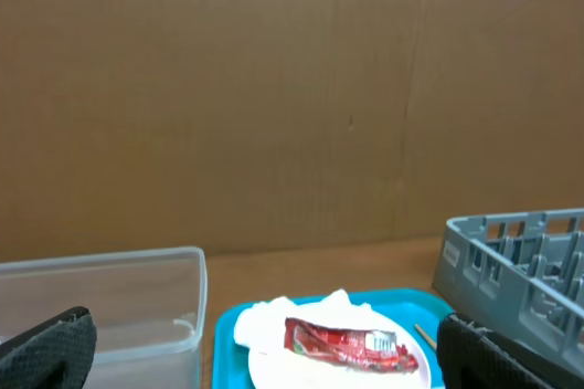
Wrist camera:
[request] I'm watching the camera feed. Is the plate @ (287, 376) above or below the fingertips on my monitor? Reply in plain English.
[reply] The plate @ (287, 376) appears below the fingertips in the photo.
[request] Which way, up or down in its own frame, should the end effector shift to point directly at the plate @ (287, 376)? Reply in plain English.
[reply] To aim directly at the plate @ (287, 376), the end effector must shift, in its own frame, down.
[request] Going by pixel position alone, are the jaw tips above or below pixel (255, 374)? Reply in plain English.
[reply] In the photo, the jaw tips are above pixel (255, 374).
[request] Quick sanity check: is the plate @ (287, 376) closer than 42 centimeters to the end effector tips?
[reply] Yes
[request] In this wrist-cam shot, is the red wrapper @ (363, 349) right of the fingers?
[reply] Yes
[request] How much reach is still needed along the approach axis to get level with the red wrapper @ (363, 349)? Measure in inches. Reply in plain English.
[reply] Counting only the direction the gripper points, the red wrapper @ (363, 349) is ahead of the jaw tips by 7.6 inches.
